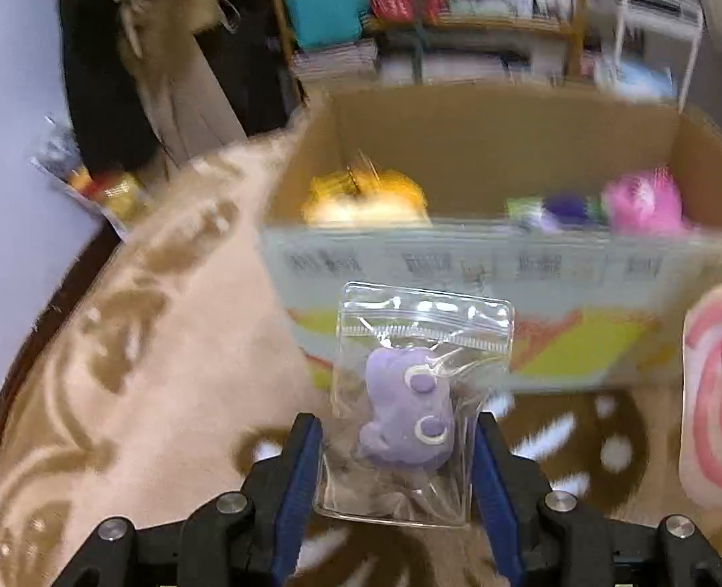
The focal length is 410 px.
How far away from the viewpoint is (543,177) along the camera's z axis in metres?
0.253

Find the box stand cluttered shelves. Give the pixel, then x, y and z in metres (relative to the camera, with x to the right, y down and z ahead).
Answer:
(512, 25), at (0.319, -0.602, 0.729)

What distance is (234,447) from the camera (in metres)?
0.198

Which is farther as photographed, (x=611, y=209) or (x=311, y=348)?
(x=611, y=209)

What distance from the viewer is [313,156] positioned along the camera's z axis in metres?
0.196

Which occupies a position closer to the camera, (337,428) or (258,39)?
(337,428)

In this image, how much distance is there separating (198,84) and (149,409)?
85.1 centimetres

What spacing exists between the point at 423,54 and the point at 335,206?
2.916ft

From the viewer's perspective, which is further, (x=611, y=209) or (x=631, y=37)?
(x=631, y=37)

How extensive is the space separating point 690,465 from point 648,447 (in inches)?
2.99

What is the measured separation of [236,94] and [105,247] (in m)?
0.577

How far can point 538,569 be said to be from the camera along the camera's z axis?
0.058 meters

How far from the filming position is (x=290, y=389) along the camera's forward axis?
216mm

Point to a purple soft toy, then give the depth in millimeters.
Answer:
[408, 414], 114 millimeters

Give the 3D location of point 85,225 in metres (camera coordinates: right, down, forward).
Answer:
(-0.789, -0.202, 0.978)

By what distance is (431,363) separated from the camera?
0.392 ft

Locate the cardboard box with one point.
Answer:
(535, 283)

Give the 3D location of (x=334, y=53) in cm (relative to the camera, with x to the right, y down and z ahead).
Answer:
(-7.0, -54.1, 82.1)

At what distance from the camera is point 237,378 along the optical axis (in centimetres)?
22.6

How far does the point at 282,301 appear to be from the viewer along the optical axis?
15.9 cm
